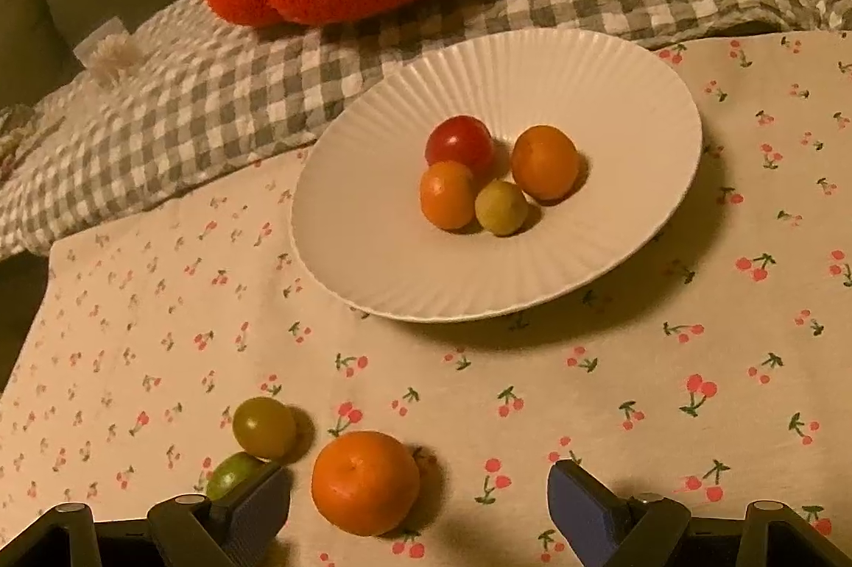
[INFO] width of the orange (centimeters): 4.1
